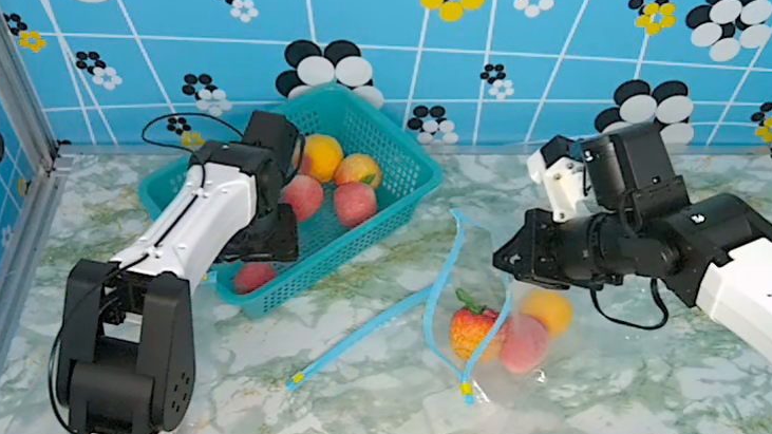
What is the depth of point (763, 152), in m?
1.247
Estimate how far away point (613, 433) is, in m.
0.933
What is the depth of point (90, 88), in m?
1.184
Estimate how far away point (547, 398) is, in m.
0.964
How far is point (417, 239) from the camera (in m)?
1.121
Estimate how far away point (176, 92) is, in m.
1.188
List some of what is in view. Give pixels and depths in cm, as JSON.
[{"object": "pink fuzzy peach", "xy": [527, 343], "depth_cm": 87.9}]
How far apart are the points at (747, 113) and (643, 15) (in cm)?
27.1
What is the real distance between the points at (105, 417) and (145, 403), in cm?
4.1
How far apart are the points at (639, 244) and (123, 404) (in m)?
0.416
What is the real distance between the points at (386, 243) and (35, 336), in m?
0.485
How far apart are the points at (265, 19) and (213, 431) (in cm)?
56.3
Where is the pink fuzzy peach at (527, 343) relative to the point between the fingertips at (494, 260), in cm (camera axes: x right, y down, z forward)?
4.6, 9.7, 5.8
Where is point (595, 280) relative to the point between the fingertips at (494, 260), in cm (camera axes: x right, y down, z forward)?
7.3, 1.3, -11.2
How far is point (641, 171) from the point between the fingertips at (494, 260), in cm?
22.5
